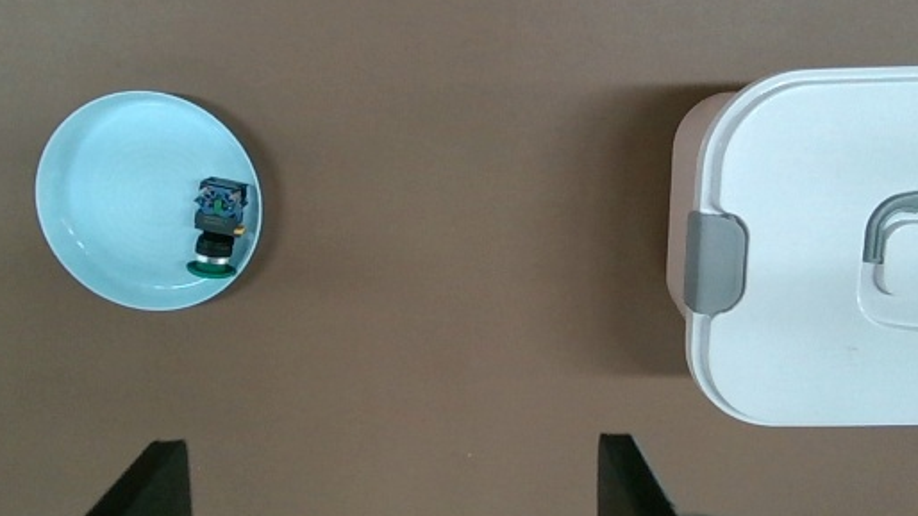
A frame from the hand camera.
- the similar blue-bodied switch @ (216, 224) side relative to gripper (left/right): Left.
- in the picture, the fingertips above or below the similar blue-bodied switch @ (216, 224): Below.
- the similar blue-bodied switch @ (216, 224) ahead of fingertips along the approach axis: 391 mm.
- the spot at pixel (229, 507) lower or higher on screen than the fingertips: Lower.
